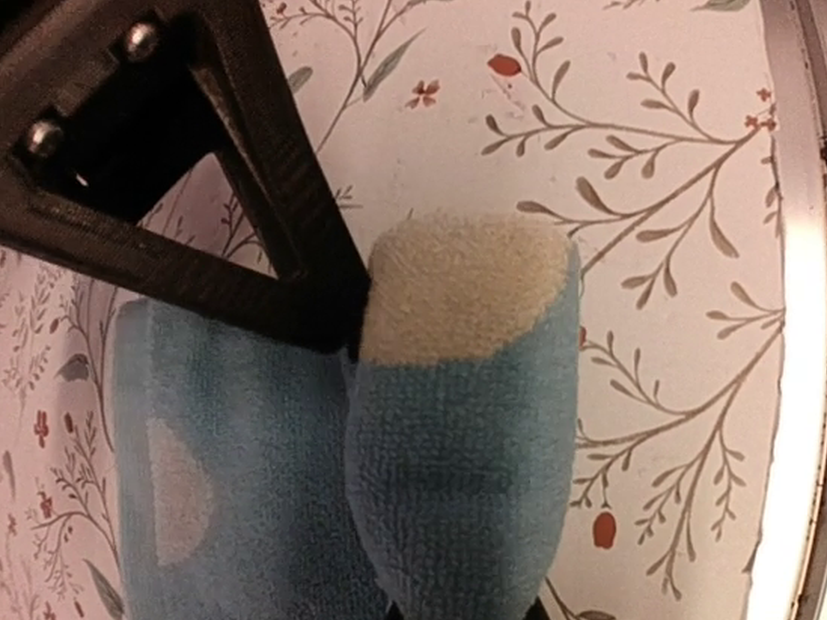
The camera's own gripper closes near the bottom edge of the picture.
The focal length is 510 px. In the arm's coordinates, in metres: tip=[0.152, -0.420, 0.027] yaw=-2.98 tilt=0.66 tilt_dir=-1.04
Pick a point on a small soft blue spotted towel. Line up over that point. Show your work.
Small soft blue spotted towel: at (305, 492)
Spot straight below the gripper: (467, 610)
Error right in the picture ≈ -0.043 m
Error up in the picture ≈ 0.022 m
Picture right, in the arm's axes = (cos(yaw), sin(yaw)) = (cos(-2.98), sin(-2.98)) = (-0.987, -0.161)
Picture up, in the arm's axes = (-sin(yaw), cos(yaw)) = (0.161, -0.987)
Move = error right × picture right + error up × picture up = -0.043 × (-0.987, -0.161) + 0.022 × (0.161, -0.987) = (0.046, -0.015) m
Goal = tip + move = (0.152, -0.420) + (0.046, -0.015) = (0.198, -0.435) m
Distance to move = √(0.046² + (-0.015)²) = 0.048 m
Lined up before the move (within 0.02 m)? 0.048 ≥ 0.02, so no
